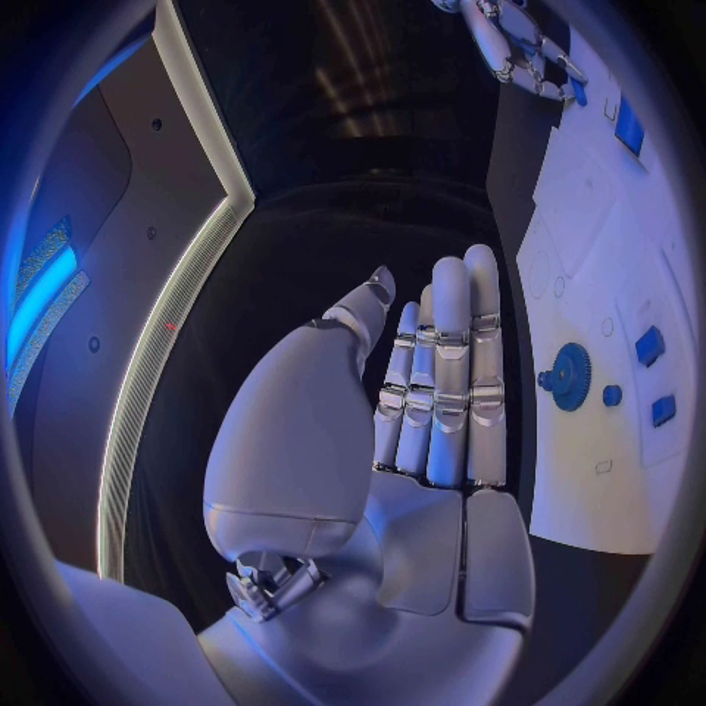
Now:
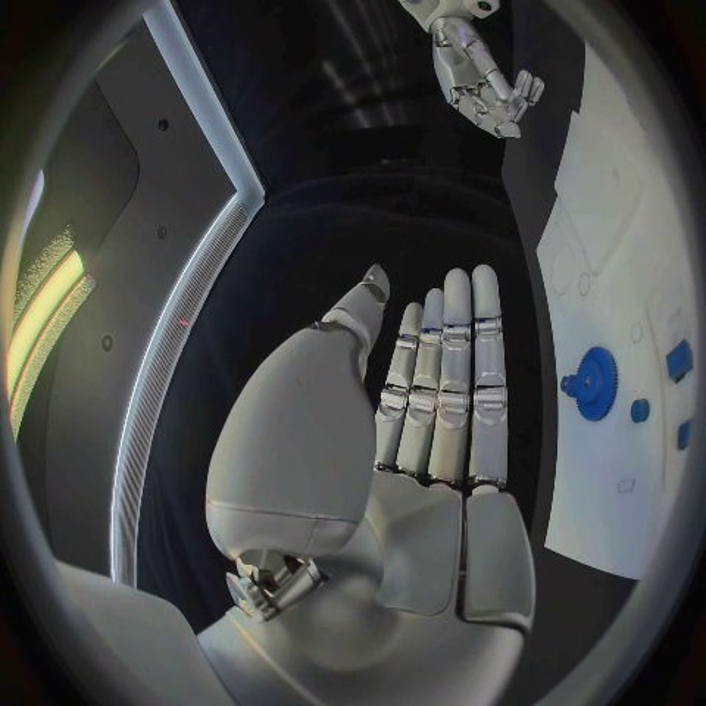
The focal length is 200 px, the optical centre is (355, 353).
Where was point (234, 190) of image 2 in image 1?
[225, 194]
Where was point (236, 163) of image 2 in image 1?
[227, 167]
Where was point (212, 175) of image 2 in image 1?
[203, 178]
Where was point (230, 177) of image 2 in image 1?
[221, 180]
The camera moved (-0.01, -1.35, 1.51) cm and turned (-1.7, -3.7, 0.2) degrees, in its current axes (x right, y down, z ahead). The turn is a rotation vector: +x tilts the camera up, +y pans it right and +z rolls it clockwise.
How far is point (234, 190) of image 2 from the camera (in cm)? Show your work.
Same point in image 1: (225, 194)
Lens distortion: too large to triangulate
Estimated depth ~ 165.7 cm
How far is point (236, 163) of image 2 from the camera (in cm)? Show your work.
Same point in image 1: (227, 167)
Lens distortion: too large to triangulate
Estimated depth ~ 156.5 cm
